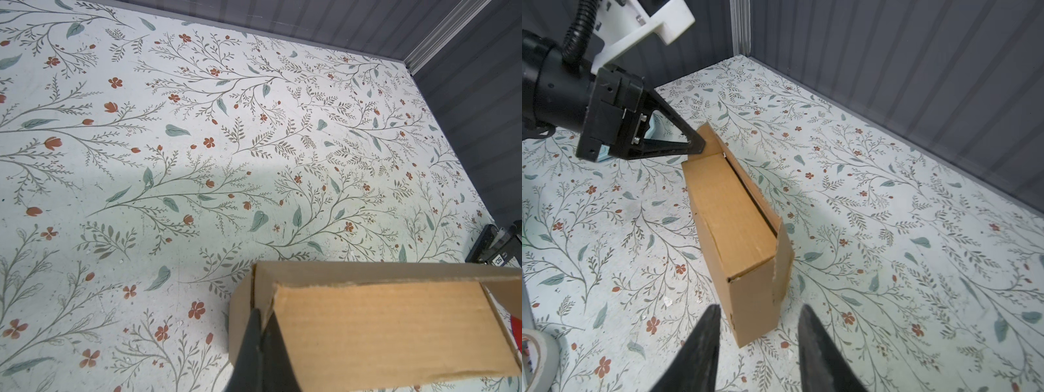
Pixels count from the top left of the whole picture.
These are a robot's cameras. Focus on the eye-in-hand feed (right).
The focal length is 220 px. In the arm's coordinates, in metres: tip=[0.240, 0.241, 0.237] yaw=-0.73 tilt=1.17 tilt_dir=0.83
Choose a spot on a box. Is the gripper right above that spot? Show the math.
Box: pixel (739, 231)
Where the gripper would land: (757, 367)
Offset right in the picture ≈ -0.019 m
Offset up in the picture ≈ 0.075 m
Picture right, in the arm's axes = (cos(yaw), sin(yaw)) = (cos(-0.73), sin(-0.73)) = (0.745, -0.667)
Picture up, in the arm's axes = (-sin(yaw), cos(yaw)) = (0.667, 0.745)
Move = offset right · picture right + offset up · picture up = -0.019 · (0.745, -0.667) + 0.075 · (0.667, 0.745) = (0.036, 0.069) m
Target = tip + move = (0.240, 0.241) + (0.036, 0.069) = (0.276, 0.310) m
Distance to move = √(0.036² + 0.069²) = 0.078 m
Lined up (within 0.02 m)? 0.078 ≥ 0.02, so no
